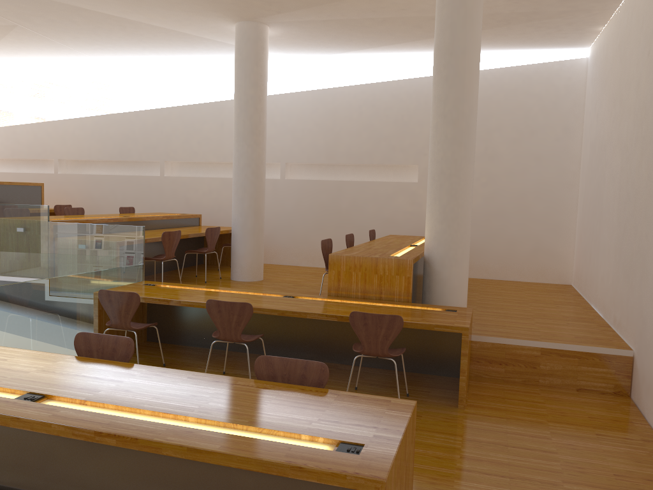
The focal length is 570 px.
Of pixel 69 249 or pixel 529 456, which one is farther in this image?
pixel 69 249

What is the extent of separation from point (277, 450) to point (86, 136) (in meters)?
9.41

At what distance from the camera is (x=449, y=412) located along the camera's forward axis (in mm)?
4022

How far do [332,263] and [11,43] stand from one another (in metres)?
6.98

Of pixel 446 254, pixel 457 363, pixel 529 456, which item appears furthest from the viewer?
pixel 446 254

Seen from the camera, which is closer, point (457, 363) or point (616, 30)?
point (457, 363)

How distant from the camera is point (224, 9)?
6658 millimetres

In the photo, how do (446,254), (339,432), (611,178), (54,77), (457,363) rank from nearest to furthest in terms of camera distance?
(339,432)
(457,363)
(446,254)
(611,178)
(54,77)

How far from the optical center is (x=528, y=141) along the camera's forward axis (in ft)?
26.2

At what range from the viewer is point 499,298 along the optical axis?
262 inches

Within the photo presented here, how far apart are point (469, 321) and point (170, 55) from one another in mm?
6922

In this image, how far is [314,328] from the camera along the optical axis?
5.15 m

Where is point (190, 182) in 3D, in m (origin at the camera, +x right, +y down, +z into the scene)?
(-2.29, -1.06, 9.53)

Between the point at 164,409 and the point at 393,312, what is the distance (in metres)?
2.46

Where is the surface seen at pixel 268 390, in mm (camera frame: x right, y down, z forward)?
(-269, 668, 2603)

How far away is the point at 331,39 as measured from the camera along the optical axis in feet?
24.9

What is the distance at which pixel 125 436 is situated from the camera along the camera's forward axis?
2073 millimetres

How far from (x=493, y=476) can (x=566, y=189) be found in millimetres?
5742

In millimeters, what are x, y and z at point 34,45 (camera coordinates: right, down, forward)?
(-4557, -3106, 8815)

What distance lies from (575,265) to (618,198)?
264cm

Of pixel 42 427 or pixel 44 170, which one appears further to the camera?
pixel 44 170

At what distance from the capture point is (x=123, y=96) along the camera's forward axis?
32.5 ft

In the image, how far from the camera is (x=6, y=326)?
422cm
